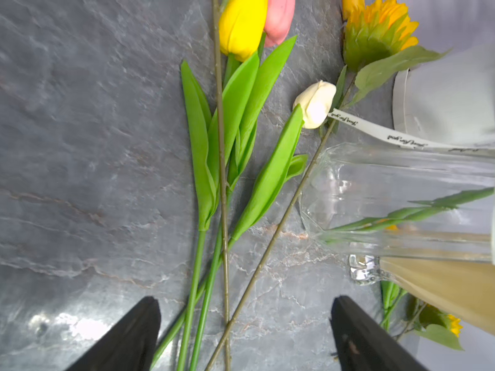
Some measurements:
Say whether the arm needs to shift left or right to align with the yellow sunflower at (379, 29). right
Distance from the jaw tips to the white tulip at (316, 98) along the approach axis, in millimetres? 151 mm
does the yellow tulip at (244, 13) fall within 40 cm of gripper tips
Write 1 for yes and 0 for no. 1
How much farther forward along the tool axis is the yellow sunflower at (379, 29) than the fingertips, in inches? 8.7 in
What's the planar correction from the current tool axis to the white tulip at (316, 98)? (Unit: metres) 0.070 m to the right / 0.067 m up
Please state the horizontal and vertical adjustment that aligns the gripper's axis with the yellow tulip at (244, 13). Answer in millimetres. 2 mm to the right / 120 mm up
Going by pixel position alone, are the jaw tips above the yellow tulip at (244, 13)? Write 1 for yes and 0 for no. 0
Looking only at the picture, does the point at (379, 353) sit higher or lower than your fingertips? lower
